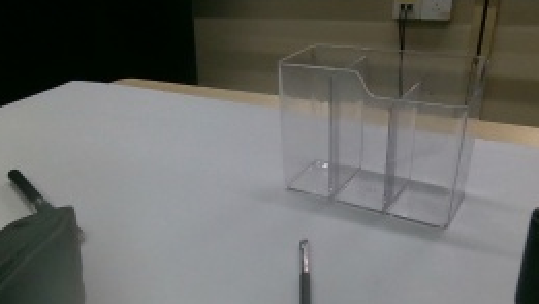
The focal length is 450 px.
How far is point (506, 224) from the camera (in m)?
0.29
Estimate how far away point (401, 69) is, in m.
0.32
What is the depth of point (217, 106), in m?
0.54
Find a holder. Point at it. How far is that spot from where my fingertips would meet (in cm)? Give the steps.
Where the fingertips would meet: at (292, 217), depth: about 11.2 cm
Holder: at (381, 104), depth: about 28.0 cm
Ahead = object depth - fingertip depth = 28.0 - 11.2 = 16.8 cm
Right of the fingertips: about 6.8 cm
Down from the fingertips: about -6.1 cm
Total distance = sqrt(ahead^2 + right^2 + down^2) = sqrt(16.8^2 + 6.8^2 + (-6.1)^2) = 19.1 cm
